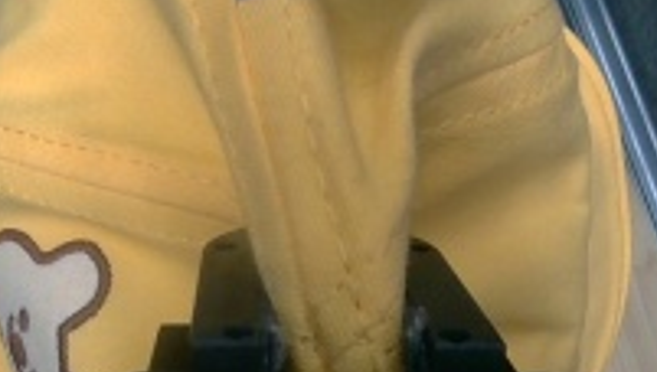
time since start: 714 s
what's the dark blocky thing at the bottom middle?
the gripper's jaws
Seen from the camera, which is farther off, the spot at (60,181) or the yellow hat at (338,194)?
the spot at (60,181)
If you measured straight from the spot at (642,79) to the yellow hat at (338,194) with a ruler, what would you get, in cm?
141.4 centimetres
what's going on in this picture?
a black gripper is pinching a fold of yellow stitched fabric that has a pale cartoon patch with a brown outline on it.
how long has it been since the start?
714 s
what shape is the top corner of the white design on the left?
it's a rounded bump, like a little ear or the knob of a bone.
